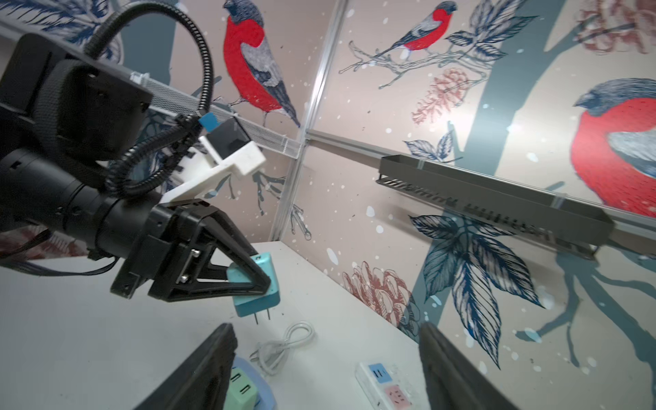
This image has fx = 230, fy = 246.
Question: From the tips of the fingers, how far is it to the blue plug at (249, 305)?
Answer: 14.6 cm

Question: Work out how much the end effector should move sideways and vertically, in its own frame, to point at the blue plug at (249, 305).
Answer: Left by 7.0 cm; down by 9.1 cm

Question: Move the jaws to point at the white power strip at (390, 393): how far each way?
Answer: Right by 10.7 cm; down by 34.8 cm

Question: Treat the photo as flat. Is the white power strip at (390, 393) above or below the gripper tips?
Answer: Below

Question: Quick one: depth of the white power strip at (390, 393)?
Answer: 37.8 cm

